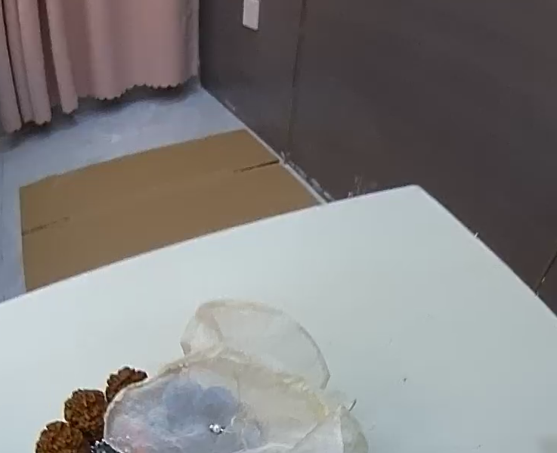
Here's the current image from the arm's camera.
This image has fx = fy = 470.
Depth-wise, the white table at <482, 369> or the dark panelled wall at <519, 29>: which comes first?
The white table
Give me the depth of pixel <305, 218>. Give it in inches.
About 10.6 inches
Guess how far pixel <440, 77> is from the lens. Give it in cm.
About 69.3 centimeters
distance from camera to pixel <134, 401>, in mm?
About 131 millimeters
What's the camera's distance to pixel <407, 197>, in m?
About 0.295 meters
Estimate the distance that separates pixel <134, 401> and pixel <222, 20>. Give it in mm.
About 1453 millimeters
